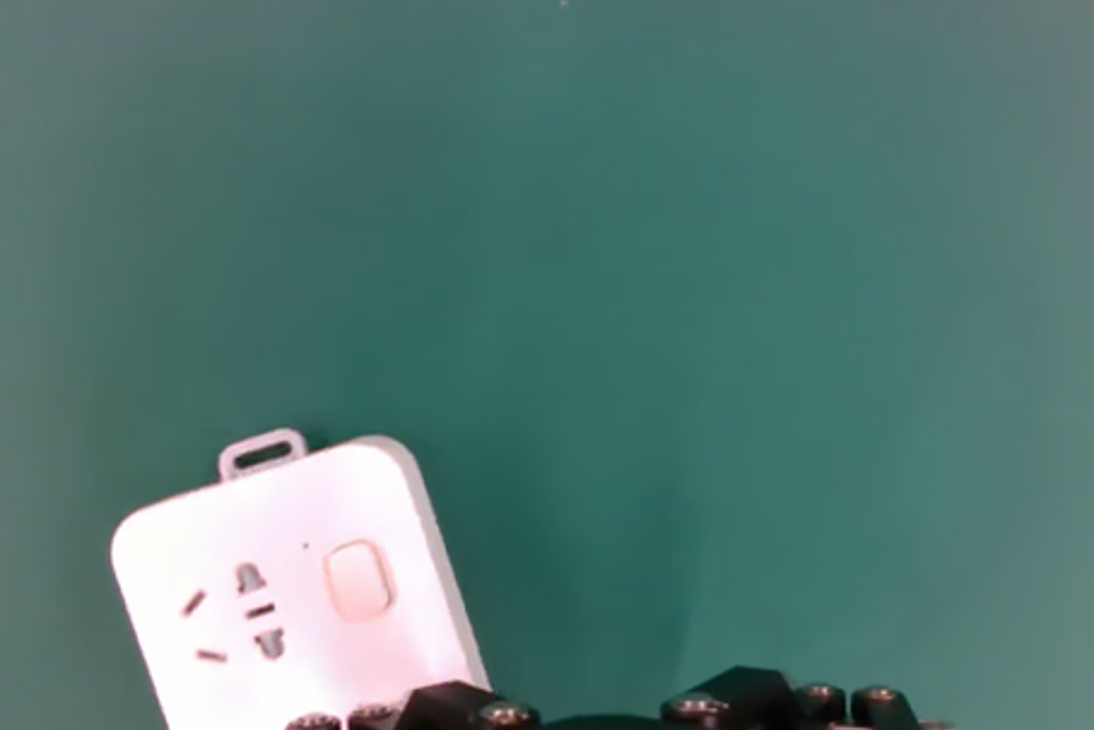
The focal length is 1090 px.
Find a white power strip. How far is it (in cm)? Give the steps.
Location: (283, 569)
Endpoints: (148, 662), (446, 560)
Span in pixels = sqrt((446 - 148)**2 + (662 - 560)**2) = 315 px
Real span ~ 7.6 cm
Distance = focal length * real span / span in pixels = 1090 * 7.6 / 315 = 26.3 cm
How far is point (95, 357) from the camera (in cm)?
28.8
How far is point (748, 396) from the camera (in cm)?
29.4
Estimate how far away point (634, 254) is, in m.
0.291
